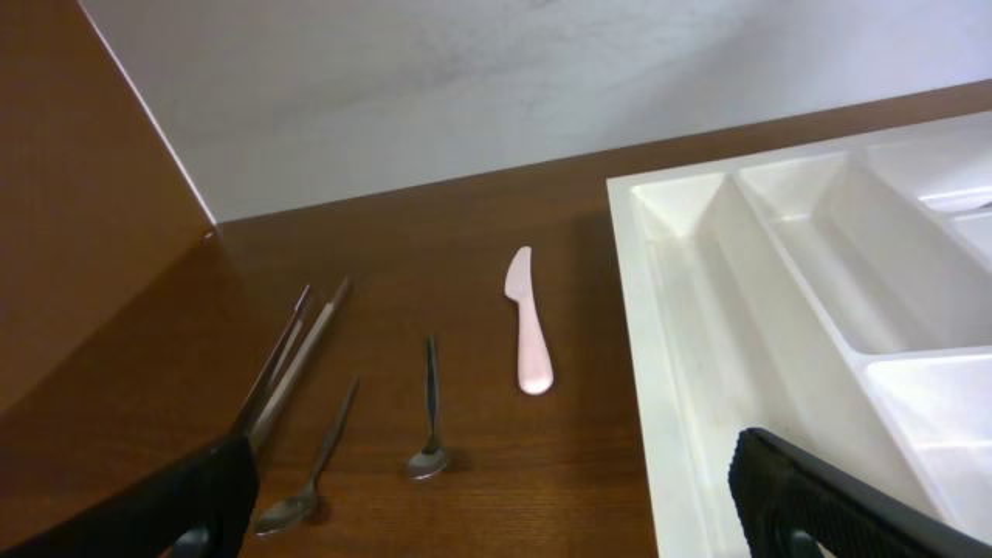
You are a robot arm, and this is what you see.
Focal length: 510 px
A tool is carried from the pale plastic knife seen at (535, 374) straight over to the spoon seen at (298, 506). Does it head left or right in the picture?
left
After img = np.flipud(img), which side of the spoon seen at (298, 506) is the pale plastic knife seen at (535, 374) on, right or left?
right
